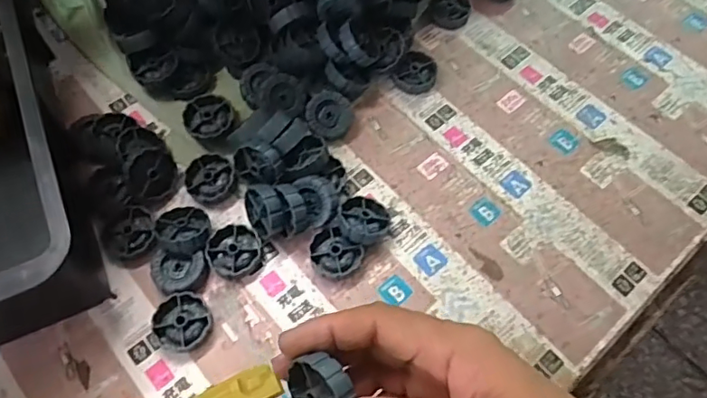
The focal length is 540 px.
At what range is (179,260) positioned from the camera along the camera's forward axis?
0.390 metres

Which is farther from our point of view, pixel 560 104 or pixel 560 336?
pixel 560 104

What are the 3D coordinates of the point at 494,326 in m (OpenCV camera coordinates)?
(0.098, 0.089, 0.376)

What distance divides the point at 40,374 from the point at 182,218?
13.7cm

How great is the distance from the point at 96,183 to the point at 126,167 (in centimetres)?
3.9

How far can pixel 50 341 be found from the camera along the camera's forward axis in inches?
14.59

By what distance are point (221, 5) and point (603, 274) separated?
1.189 ft

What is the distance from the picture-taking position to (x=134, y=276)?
0.394 metres

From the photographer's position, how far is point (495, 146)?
0.440 meters

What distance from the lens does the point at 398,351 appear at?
0.253 metres

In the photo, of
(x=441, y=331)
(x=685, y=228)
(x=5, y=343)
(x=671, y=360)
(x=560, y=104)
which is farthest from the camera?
(x=671, y=360)

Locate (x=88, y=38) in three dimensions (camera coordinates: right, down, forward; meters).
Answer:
(-0.240, -0.145, 0.488)

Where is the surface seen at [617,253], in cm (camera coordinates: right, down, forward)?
(19.5, 4.0, 39.9)

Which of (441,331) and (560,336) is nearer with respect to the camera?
(441,331)

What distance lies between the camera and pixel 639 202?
0.414 m

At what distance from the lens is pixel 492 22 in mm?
498

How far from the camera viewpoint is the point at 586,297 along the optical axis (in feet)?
1.260

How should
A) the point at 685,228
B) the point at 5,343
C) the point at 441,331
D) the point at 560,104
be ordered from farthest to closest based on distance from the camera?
the point at 560,104
the point at 685,228
the point at 5,343
the point at 441,331

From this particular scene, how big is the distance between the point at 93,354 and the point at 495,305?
0.919 ft

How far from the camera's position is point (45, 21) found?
1.657 feet

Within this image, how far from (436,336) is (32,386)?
28.1cm

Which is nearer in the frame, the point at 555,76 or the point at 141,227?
the point at 141,227

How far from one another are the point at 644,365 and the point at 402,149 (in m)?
0.830
